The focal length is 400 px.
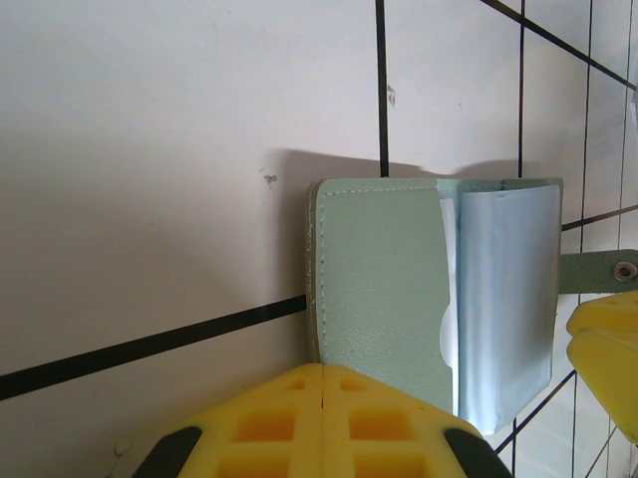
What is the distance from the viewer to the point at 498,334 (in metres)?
0.145

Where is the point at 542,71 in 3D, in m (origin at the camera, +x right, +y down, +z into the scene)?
(0.113, -0.085, 0.195)

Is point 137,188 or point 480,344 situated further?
point 480,344

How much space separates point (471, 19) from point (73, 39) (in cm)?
13.7

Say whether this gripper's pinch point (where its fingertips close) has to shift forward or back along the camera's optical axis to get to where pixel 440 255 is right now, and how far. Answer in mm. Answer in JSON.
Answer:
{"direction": "forward", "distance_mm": 33}

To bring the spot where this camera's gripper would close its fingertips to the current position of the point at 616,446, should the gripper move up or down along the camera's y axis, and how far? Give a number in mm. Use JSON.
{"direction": "down", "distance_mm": 159}

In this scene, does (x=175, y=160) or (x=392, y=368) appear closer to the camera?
(x=175, y=160)

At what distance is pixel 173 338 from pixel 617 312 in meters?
0.175

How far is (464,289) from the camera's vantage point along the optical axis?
14.0 centimetres

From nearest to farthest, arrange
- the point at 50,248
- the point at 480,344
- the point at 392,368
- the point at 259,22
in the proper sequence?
the point at 50,248 → the point at 259,22 → the point at 392,368 → the point at 480,344

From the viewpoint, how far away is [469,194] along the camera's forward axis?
138 mm

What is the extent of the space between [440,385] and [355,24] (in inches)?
4.48

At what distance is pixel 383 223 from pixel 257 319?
0.139ft

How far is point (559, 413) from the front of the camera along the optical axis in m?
0.249

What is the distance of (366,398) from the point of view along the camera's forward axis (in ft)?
0.240

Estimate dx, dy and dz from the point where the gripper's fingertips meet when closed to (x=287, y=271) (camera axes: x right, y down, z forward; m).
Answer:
(-0.009, -0.027, 0.004)

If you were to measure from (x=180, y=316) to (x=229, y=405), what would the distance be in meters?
0.021

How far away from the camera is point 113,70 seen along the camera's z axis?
69 mm

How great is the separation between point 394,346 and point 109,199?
3.23 inches

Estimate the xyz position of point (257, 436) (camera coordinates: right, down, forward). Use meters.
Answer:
(-0.011, 0.036, 0.073)

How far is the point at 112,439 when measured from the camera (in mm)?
73

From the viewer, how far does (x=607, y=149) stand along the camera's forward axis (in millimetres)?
281

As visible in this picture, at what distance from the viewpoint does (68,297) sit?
0.067 meters

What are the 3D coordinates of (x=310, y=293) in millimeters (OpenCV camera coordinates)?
(-2, 12, 94)

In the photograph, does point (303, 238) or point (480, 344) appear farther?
point (480, 344)

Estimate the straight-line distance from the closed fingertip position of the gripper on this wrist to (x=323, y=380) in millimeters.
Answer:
14

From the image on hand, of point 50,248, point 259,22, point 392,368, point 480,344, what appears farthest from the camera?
point 480,344
